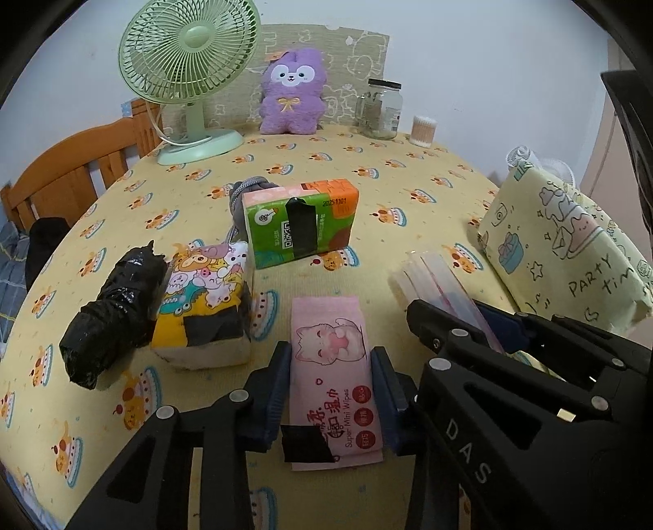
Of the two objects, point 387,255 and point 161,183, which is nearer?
point 387,255

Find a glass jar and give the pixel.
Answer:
(380, 108)

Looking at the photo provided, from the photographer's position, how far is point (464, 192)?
315 mm

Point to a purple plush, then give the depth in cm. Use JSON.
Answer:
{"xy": [293, 92], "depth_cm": 38.5}

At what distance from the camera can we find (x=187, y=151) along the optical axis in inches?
12.92

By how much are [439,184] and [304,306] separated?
29.5 cm

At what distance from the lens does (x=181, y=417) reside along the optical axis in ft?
0.213

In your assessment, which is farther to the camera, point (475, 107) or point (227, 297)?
point (475, 107)

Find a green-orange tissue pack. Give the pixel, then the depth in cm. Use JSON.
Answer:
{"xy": [300, 222], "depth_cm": 15.1}

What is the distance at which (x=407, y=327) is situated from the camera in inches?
5.79

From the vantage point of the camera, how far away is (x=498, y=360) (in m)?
0.065

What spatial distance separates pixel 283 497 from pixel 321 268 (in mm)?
143

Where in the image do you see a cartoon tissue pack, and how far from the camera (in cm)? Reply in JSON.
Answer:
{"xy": [204, 302], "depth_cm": 11.7}

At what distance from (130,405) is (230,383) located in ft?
0.211

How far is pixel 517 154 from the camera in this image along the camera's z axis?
0.499 m

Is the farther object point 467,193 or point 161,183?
point 467,193

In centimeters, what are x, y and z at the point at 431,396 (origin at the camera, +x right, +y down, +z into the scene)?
(3.0, 3.2, 6.4)

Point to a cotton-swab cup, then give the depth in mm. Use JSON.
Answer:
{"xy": [423, 131], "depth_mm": 464}

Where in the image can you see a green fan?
[190, 78]

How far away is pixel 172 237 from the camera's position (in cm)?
19.2

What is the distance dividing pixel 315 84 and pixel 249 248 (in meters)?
0.457

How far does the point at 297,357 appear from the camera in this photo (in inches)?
4.61

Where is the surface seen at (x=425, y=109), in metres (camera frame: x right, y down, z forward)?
(0.257, -0.473, 0.517)
